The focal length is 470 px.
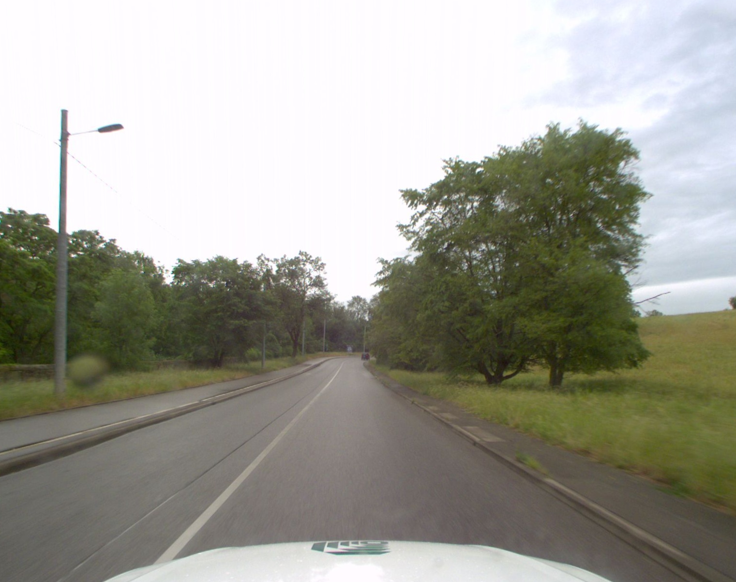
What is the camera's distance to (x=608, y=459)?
6.74 m

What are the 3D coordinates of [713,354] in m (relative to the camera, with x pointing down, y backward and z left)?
(7.31, -55.26, -39.24)

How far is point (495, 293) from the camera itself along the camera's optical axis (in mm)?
24098

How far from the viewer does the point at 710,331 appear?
6965 cm

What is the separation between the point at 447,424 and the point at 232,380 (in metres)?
21.6

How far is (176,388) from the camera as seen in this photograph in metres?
21.1

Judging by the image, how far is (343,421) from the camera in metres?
12.3

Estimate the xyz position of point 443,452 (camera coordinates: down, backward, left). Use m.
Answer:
(2.77, -7.91, -1.29)

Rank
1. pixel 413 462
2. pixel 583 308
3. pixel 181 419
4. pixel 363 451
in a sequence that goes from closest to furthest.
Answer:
pixel 413 462 < pixel 363 451 < pixel 181 419 < pixel 583 308

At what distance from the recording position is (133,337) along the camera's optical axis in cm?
2468

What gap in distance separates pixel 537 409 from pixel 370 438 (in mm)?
4080

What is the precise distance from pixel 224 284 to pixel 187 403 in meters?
24.6

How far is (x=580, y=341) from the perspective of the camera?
19.3 metres

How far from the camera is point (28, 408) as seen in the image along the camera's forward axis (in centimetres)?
1130

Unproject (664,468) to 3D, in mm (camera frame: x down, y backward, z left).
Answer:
(2132, -5648, -3593)

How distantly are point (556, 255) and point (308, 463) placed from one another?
15.1 m

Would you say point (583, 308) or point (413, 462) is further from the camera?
point (583, 308)

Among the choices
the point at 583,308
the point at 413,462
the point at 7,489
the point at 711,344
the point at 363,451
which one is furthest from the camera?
the point at 711,344

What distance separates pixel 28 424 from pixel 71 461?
4.06 m

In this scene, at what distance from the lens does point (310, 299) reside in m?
67.2

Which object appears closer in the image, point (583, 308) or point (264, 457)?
point (264, 457)

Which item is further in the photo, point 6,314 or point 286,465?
point 6,314

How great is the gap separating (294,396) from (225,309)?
1877cm
